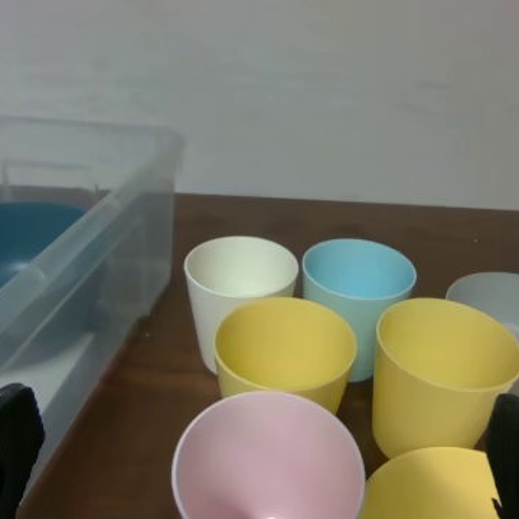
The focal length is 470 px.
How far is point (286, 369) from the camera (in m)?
0.30
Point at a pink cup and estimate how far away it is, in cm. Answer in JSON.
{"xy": [268, 462], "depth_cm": 23.0}
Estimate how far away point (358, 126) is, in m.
0.56
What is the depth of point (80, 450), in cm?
28.4
